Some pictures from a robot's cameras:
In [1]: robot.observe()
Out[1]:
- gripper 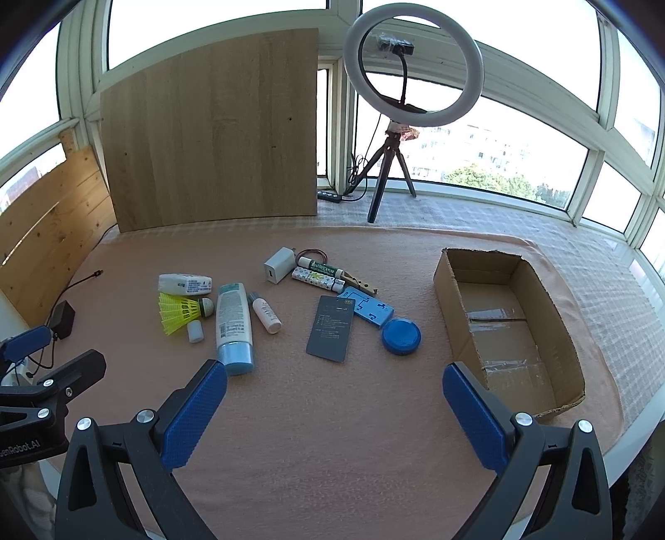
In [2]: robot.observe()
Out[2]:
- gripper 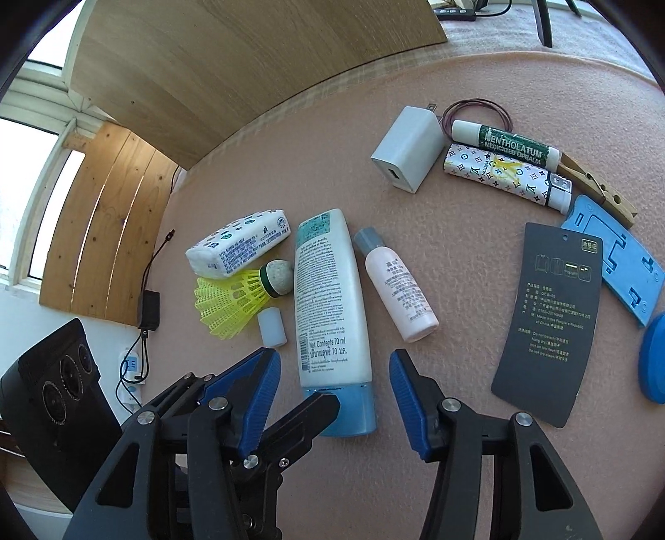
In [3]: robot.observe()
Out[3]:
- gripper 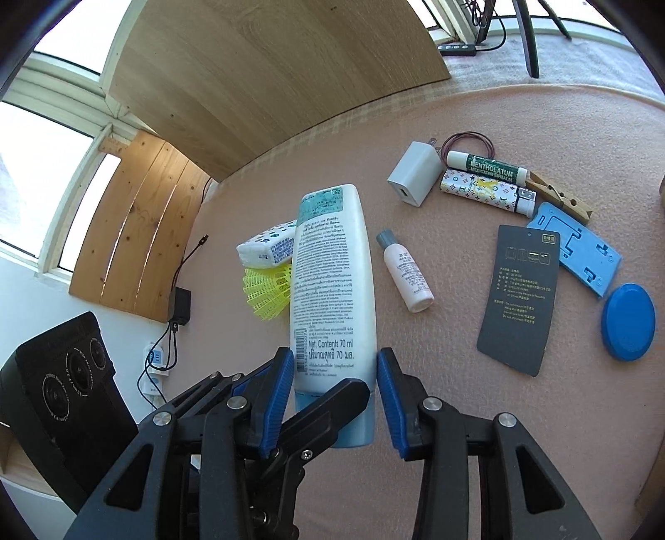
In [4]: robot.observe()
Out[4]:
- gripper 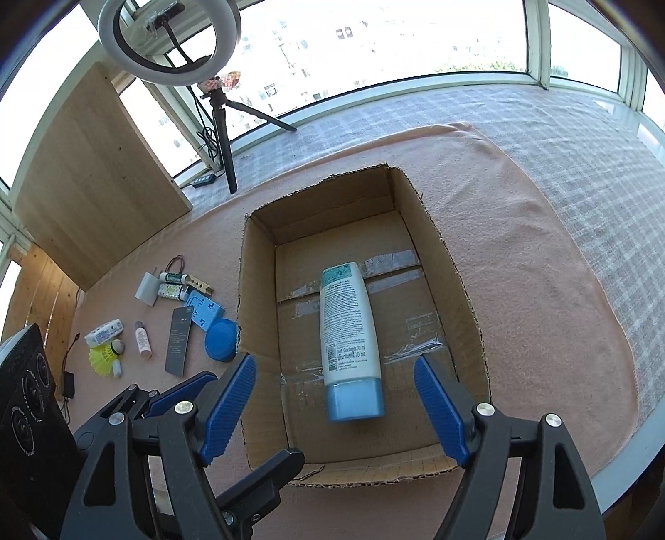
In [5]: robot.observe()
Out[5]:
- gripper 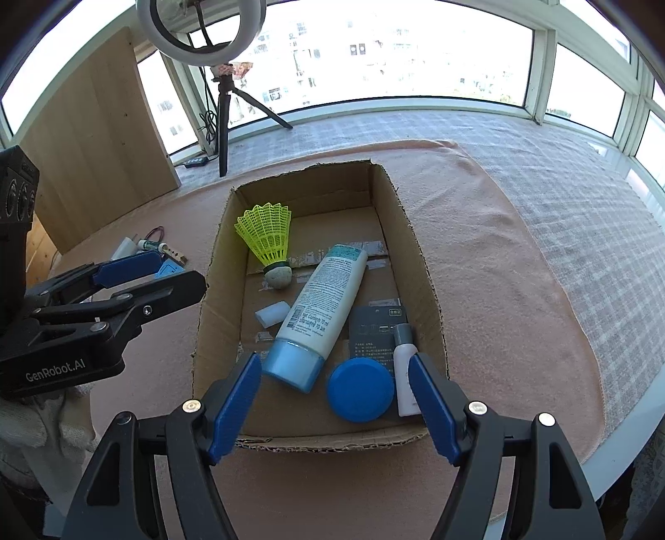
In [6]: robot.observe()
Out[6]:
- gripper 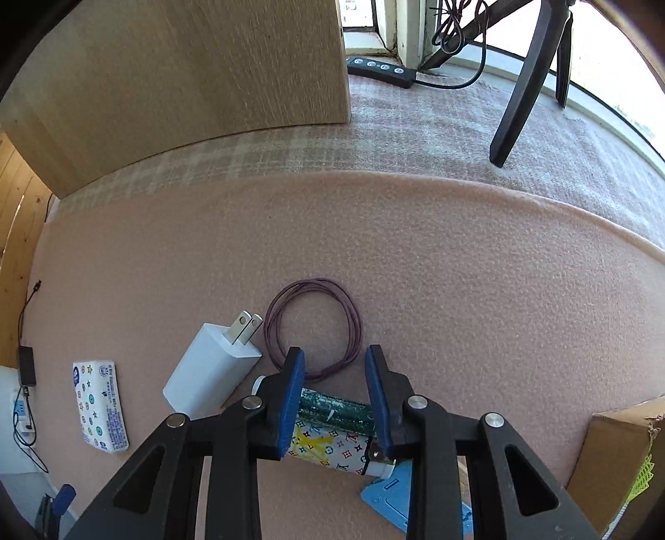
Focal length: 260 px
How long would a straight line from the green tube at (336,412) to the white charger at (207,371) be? Roughly 62 millimetres.
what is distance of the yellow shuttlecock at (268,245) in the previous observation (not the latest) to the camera 242 millimetres from the camera.
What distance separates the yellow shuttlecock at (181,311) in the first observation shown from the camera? About 306 millimetres from the camera.
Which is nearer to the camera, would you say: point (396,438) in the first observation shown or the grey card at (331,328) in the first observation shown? It looks like point (396,438) in the first observation shown is nearer.
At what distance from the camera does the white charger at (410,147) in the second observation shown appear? I'd estimate 125 millimetres.
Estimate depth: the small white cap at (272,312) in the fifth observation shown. About 232 millimetres from the camera.
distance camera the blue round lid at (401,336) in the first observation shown Estimated at 312 millimetres.
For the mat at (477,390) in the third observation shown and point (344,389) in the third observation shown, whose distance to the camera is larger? The mat at (477,390) in the third observation shown is further.
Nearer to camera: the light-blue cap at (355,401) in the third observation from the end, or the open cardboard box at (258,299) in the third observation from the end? That would be the light-blue cap.
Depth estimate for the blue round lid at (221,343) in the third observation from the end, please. Estimated at 263 millimetres.
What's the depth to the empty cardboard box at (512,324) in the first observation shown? I'd say 330 millimetres.
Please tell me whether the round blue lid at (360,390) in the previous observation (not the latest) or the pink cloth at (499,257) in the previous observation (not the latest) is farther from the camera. The pink cloth is further.
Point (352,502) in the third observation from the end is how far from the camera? Maybe 166 millimetres.
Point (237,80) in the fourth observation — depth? 307 millimetres, roughly.
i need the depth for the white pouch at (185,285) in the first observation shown 303 millimetres from the camera.
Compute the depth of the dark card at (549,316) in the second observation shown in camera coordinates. That's 94 millimetres.
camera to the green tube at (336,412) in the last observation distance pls Around 108 millimetres.
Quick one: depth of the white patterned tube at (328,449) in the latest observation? 105 millimetres from the camera.
